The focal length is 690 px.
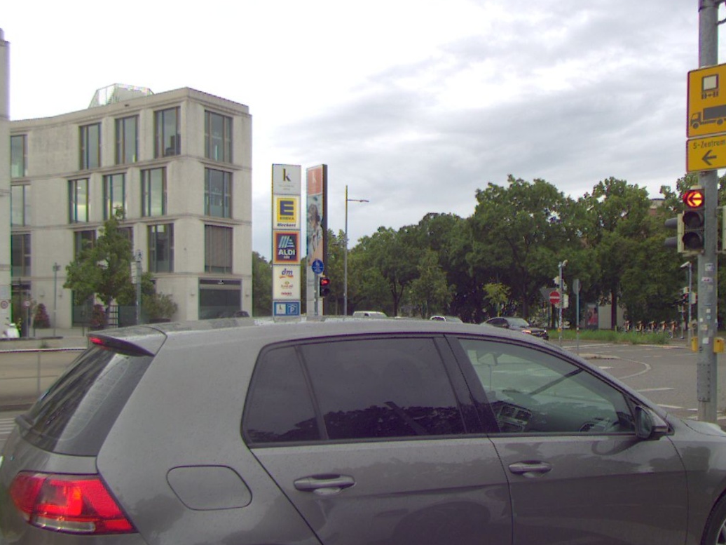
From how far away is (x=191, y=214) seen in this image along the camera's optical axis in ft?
160

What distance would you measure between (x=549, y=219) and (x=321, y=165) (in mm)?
28785

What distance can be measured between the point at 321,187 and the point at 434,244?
36289 millimetres

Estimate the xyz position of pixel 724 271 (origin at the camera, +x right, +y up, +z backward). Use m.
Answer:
(27.80, 0.06, -52.82)

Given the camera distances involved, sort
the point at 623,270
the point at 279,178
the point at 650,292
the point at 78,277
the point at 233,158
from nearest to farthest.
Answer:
the point at 78,277
the point at 279,178
the point at 233,158
the point at 623,270
the point at 650,292

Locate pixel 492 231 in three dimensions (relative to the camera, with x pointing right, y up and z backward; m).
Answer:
(12.59, 3.74, -67.04)

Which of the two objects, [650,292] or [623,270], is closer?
[623,270]

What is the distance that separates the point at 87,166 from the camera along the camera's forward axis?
176 ft

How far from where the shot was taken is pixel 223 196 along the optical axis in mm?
51920

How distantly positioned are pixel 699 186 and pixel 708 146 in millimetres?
51992

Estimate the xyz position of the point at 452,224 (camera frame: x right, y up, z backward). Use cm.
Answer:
(913, 461, -7015)

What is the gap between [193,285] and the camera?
4892 centimetres

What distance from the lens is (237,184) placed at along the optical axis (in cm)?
5255

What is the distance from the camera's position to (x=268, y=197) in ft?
129

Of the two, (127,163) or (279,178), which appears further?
(127,163)

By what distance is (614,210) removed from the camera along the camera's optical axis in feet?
229

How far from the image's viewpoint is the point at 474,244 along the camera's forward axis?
60.9 m

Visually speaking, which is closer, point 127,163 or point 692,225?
point 127,163

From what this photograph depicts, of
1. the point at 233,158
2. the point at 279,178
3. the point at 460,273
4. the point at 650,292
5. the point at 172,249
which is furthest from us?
the point at 460,273

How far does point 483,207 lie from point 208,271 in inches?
995

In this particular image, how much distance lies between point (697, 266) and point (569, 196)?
40.6 ft

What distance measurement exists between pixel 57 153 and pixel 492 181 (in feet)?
122

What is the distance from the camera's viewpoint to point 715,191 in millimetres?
53403
